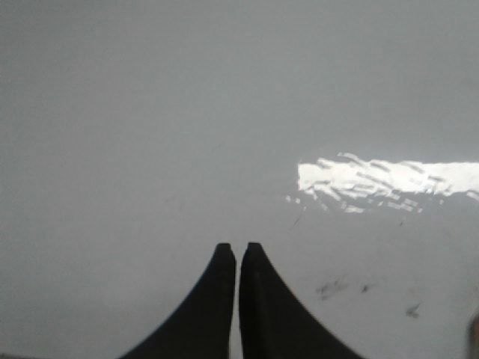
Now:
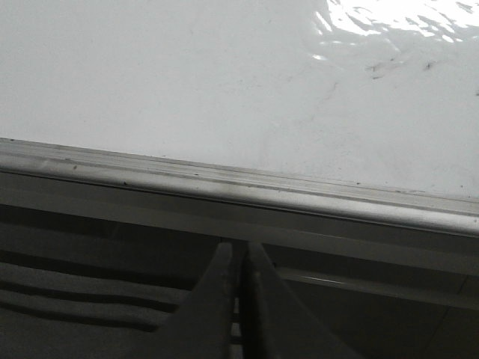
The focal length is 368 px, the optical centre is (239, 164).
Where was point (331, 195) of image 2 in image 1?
out of view
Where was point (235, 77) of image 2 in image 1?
hidden
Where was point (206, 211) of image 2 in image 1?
out of view
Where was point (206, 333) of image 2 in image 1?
on the gripper
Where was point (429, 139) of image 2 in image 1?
[375, 356]
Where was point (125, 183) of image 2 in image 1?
out of view
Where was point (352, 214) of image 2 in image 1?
out of view
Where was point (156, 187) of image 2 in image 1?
out of view
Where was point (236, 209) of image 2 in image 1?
out of view
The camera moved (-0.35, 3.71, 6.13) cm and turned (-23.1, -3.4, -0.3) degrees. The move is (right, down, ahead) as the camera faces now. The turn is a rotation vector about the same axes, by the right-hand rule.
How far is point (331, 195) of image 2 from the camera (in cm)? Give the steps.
Same point in image 1: out of view, so can't triangulate
Depth by eye ≈ 21.9 cm
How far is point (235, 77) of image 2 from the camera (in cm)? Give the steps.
Same point in image 1: hidden, so can't triangulate
Depth by eye ≈ 23.6 cm
